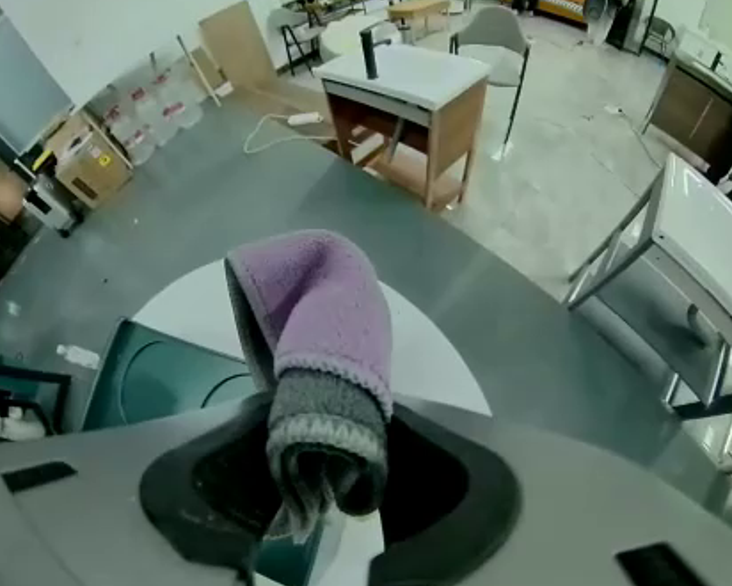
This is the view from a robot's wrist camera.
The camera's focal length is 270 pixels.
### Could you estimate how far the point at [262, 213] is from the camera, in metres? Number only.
1.233

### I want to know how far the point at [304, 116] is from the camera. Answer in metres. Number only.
1.665

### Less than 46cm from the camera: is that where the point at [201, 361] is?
yes

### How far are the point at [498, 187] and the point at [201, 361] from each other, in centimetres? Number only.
172.9

